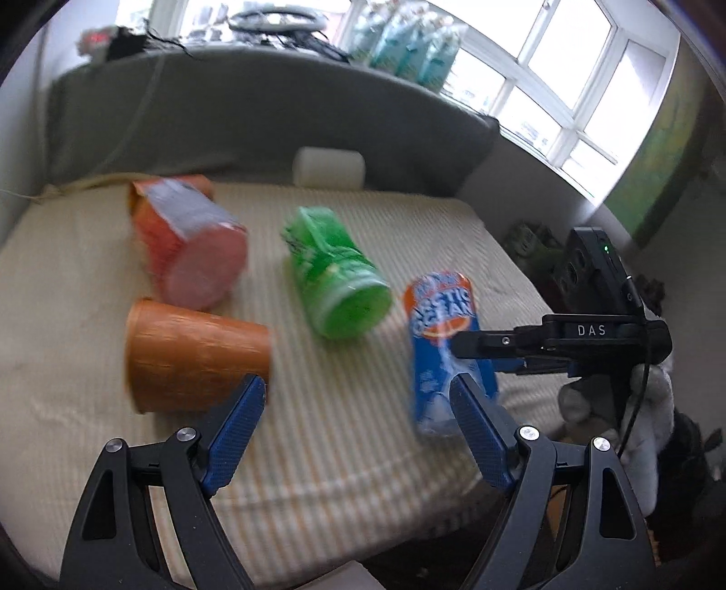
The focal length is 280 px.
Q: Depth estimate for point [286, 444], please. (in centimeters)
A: 16.8 centimeters.
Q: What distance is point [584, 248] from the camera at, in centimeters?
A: 15.6 centimeters.
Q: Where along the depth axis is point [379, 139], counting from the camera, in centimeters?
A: 42.0 centimeters.
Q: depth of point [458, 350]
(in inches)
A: 7.2 inches.
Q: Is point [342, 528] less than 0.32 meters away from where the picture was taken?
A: Yes.
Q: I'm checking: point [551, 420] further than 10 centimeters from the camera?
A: Yes.
